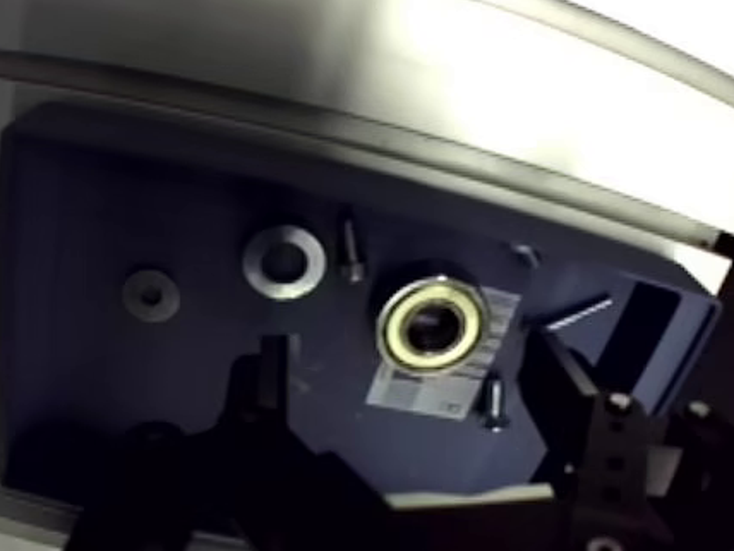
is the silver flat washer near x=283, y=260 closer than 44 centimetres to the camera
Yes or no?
yes

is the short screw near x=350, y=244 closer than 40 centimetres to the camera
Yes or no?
yes

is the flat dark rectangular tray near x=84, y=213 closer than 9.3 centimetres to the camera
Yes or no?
no

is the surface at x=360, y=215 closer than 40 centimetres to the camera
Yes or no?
yes

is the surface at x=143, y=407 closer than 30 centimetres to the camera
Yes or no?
yes

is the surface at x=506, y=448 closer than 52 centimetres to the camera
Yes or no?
yes

